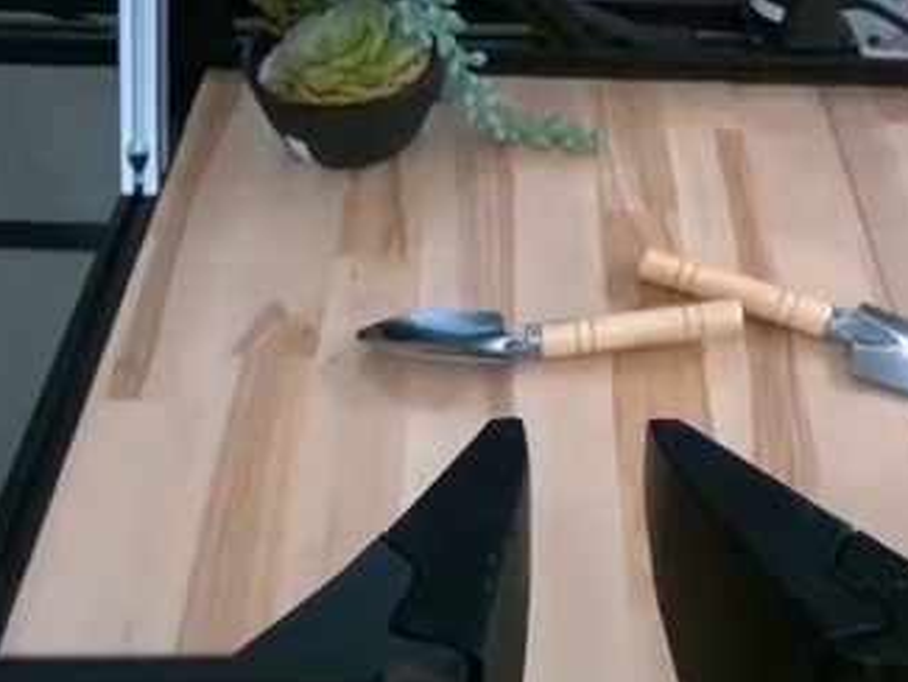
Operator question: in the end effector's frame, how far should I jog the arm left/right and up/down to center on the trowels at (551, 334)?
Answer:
0.004 m right and 0.098 m down
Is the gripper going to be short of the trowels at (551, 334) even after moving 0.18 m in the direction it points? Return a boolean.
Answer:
true
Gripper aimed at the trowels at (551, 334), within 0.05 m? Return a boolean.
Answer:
false
